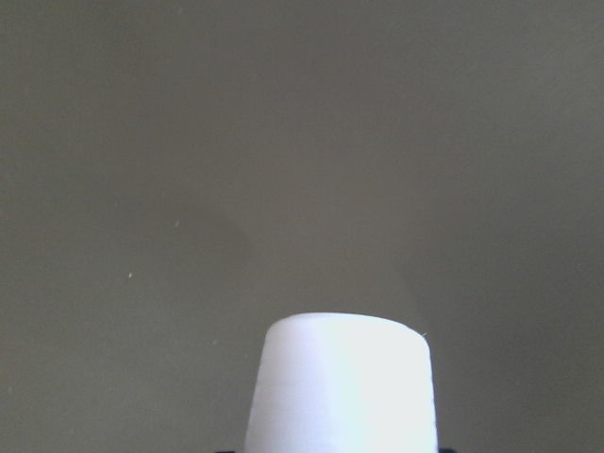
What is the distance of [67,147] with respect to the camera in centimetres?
21.6

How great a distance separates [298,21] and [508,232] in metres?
0.18

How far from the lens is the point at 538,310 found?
0.30 m

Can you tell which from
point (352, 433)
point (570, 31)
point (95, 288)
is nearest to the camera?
point (352, 433)

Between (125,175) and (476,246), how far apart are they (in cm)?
21.1

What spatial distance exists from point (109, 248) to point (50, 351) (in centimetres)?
6.6

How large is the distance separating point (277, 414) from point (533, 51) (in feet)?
0.82

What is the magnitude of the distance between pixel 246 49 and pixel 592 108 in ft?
0.70

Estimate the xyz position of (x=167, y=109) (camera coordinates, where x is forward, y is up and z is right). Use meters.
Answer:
(0.222, 0.060, -0.068)

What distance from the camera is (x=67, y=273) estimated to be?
230 mm

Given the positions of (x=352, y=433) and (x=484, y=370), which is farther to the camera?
(x=484, y=370)

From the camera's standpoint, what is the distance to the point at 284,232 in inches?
9.83

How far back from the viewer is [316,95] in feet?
0.77

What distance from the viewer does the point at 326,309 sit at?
266 millimetres

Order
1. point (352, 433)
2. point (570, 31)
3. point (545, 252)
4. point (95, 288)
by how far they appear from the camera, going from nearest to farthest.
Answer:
point (352, 433) → point (95, 288) → point (570, 31) → point (545, 252)

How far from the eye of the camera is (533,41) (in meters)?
0.25

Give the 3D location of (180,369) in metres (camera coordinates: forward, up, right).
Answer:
(0.255, -0.082, -0.071)

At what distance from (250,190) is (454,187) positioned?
12.2cm

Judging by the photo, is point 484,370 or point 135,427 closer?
point 135,427

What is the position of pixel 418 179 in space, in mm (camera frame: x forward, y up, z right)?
(259, 29, 68)

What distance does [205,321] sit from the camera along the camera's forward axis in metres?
0.25

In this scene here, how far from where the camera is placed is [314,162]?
0.799 feet

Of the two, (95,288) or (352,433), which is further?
(95,288)
